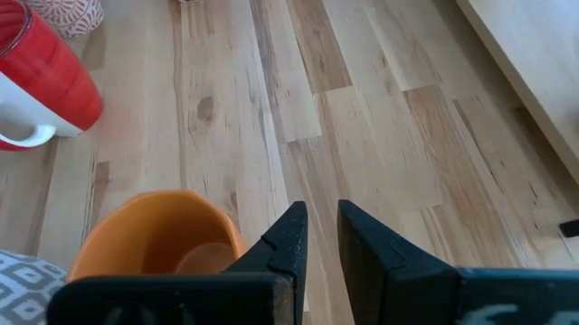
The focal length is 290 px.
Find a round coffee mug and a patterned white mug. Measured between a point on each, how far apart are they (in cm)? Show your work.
Round coffee mug: at (167, 235), depth ≈ 20.0 cm
Patterned white mug: at (73, 16), depth ≈ 34.1 cm
Gap across the image ≈ 28.1 cm
Depth gap = 34.1 − 20.0 = 14.1 cm
Distance = √(gap across the image² + depth gap²) = √(28.1² + 14.1²) = 31.4 cm
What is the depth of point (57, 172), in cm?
28.4
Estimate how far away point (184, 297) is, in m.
0.035
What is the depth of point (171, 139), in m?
0.291
